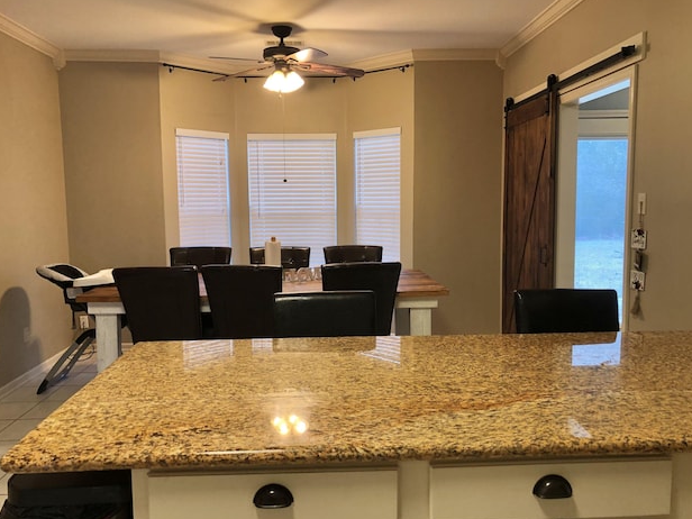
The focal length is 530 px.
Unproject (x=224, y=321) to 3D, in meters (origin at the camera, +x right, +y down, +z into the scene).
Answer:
(-0.63, 0.32, 2.75)

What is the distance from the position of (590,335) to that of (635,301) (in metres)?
1.14

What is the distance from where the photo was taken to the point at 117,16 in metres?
3.65

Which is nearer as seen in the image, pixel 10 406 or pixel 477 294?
pixel 10 406

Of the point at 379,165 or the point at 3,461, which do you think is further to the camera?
the point at 379,165

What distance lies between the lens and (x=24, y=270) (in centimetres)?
395

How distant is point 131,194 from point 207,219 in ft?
2.33

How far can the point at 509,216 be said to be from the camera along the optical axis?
180 inches

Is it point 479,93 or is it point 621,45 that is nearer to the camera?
point 621,45

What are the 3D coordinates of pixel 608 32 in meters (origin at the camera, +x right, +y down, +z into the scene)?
(1.45, -1.26, 2.94)

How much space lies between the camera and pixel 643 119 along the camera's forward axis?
264 cm

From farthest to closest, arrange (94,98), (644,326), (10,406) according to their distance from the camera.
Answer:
(94,98) → (10,406) → (644,326)

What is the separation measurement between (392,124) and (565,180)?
172 centimetres

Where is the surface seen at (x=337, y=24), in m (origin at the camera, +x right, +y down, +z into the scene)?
(-0.06, -1.72, 3.87)

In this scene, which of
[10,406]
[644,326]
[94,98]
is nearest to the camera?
[644,326]

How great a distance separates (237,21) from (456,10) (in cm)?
154

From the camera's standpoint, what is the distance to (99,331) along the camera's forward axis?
115 inches

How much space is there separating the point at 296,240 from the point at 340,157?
36.9 inches

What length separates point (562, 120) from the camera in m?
3.61

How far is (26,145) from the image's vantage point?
4009 mm

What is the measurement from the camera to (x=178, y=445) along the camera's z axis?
3.26ft

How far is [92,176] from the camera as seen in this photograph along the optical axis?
15.1ft

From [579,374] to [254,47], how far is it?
3.93m
